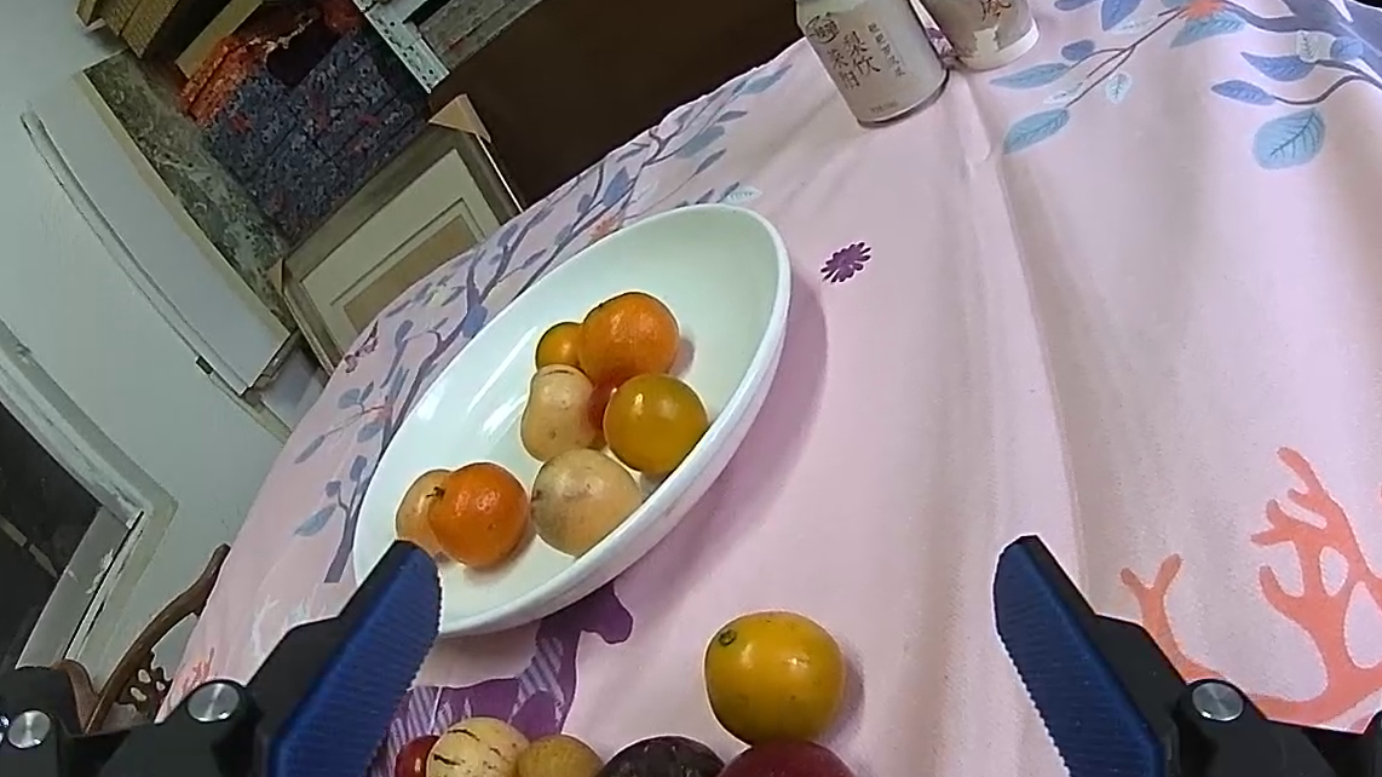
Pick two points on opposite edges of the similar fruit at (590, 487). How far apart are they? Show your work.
Physical size ≈ 4.0 cm
Endpoints: (538, 535), (619, 461)
Size in pixels = √((619 − 538)² + (535 − 461)²) = 110 px
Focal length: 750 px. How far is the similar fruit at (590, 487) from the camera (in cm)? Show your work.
Distance = focal length × physical size / size in pixels = 750 × 4.0 / 110 = 27.3 cm
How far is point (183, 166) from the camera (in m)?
1.34
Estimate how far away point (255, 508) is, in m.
0.57
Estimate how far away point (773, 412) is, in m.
0.29
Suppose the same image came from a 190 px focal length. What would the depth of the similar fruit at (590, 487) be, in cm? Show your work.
Distance = focal length × physical size / size in pixels = 190 × 4.0 / 110 = 6.9 cm
